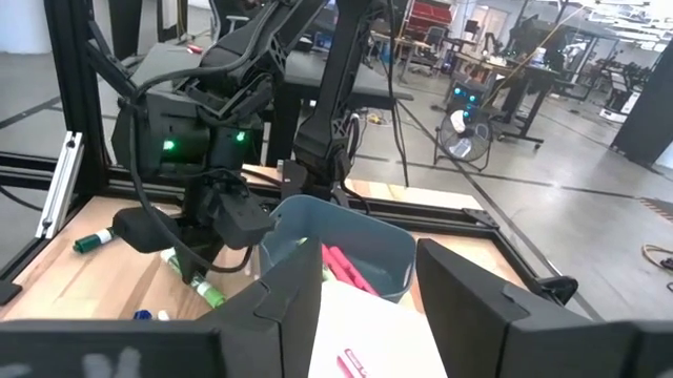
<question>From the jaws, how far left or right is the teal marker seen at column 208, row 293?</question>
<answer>6.7 inches to the left</answer>
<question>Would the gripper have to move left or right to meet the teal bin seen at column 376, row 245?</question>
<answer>right</answer>
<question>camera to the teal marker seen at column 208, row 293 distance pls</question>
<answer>16.3 inches</answer>
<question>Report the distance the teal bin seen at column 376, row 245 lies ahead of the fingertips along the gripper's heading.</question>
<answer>14.2 inches</answer>
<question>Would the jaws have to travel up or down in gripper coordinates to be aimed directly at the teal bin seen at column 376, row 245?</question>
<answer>down</answer>
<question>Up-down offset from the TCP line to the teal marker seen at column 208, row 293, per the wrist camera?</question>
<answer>8.1 inches down</answer>
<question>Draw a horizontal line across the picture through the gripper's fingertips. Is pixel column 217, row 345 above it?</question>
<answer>no</answer>
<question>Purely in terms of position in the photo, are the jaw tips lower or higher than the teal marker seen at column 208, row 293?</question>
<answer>higher</answer>
